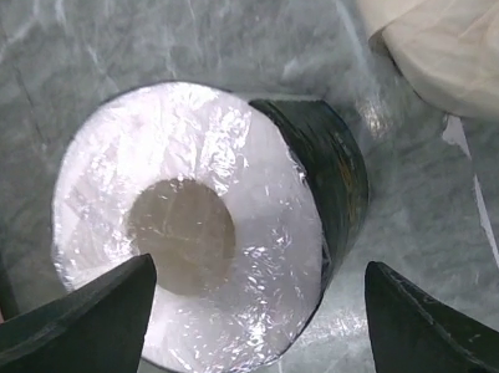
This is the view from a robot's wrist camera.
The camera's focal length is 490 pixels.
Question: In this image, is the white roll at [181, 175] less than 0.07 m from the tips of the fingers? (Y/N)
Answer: Y.

